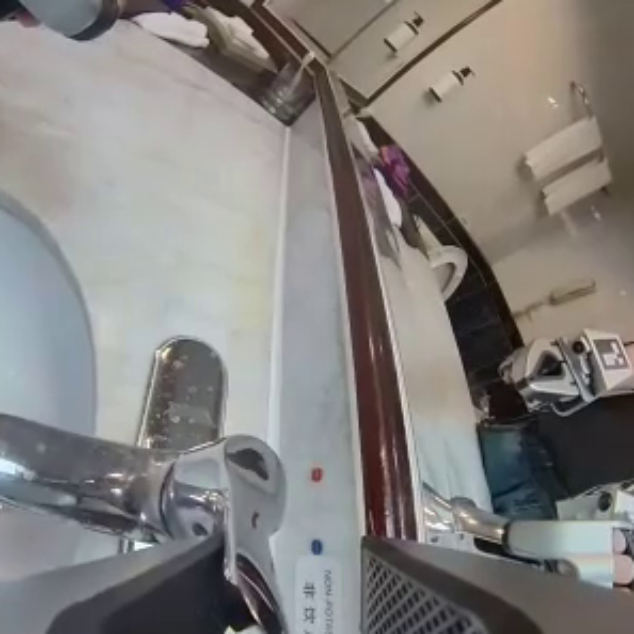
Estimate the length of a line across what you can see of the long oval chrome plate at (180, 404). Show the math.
True size ~ 6.4 cm
Opposite edges: (145, 391), (224, 398)
Size in the image = sqrt((224 - 145)**2 + (398 - 391)**2) = 79 px
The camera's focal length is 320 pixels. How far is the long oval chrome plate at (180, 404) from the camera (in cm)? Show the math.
Depth = focal length * true size / size in the image = 320 * 6.4 / 79 = 25.9 cm
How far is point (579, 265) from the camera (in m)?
1.249
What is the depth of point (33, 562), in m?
0.142
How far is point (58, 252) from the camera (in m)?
0.221
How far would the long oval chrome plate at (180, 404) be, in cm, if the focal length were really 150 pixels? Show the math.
Depth = focal length * true size / size in the image = 150 * 6.4 / 79 = 12.2 cm
